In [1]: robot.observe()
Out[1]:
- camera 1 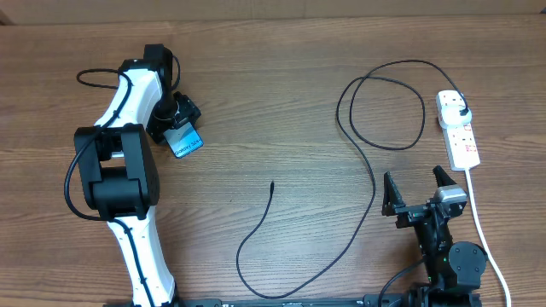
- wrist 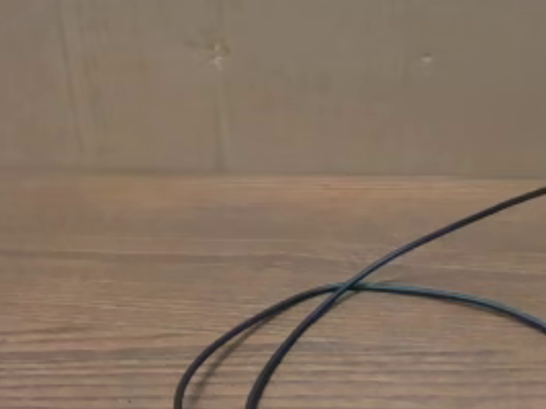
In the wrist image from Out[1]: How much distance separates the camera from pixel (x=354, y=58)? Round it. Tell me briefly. Estimated at 59 cm.
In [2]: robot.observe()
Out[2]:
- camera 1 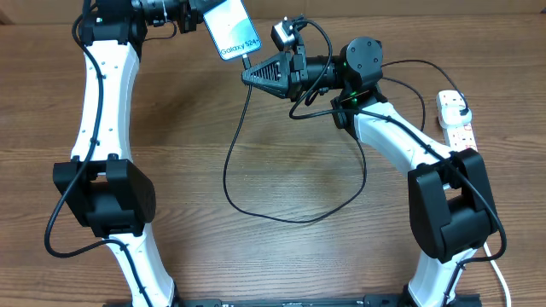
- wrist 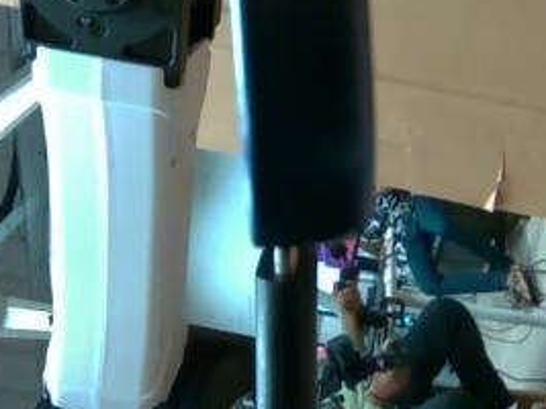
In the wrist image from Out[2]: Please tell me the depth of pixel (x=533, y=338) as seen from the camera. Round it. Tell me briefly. Somewhere near 318 cm.
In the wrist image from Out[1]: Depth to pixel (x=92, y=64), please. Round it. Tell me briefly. Approximately 64 cm.
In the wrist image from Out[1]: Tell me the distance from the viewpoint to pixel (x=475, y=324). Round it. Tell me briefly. About 42 cm.
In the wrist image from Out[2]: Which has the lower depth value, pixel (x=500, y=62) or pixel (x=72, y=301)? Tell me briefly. Pixel (x=72, y=301) is nearer.
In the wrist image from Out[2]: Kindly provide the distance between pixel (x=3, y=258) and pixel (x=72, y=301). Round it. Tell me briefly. Best guess: 430 cm.
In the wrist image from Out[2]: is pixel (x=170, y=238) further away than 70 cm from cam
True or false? false
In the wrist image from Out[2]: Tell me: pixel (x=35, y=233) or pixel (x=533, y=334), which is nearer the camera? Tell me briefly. Going with pixel (x=533, y=334).
